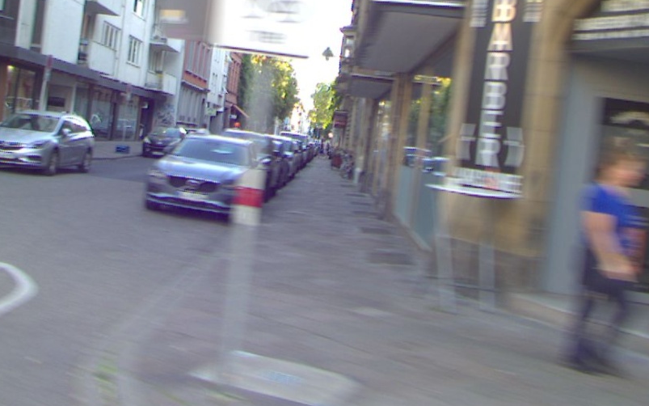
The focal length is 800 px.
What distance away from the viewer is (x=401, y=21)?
9.76 m

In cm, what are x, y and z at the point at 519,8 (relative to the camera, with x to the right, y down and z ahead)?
(192, -187, 818)

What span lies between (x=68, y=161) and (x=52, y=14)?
1195cm

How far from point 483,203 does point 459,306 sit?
112cm

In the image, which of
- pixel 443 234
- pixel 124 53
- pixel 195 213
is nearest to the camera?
pixel 443 234

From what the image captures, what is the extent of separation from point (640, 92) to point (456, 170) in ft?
6.26

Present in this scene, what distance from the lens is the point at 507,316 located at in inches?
309

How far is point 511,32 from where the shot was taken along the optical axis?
8.19 metres

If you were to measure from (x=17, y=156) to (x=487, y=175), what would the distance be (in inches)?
477

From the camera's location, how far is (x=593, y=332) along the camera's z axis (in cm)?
616

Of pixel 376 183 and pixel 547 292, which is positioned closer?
pixel 547 292

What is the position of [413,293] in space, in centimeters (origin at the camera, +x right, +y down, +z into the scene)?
(87, 88, 843)

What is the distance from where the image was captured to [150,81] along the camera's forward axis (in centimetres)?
4999

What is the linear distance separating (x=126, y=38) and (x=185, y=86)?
12349 millimetres

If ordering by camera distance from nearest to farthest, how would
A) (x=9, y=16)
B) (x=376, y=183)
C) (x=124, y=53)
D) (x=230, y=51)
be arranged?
(x=230, y=51)
(x=376, y=183)
(x=9, y=16)
(x=124, y=53)

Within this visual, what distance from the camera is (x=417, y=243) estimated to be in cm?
1194

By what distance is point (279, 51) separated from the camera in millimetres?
4288

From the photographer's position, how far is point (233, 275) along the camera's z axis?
8685mm

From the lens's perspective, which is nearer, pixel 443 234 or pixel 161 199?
pixel 443 234

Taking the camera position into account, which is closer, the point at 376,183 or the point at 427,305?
the point at 427,305

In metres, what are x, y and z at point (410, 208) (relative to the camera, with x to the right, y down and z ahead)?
(1.31, 0.05, 12.80)

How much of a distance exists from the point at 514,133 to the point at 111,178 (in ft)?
47.3

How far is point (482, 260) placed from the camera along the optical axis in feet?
27.3
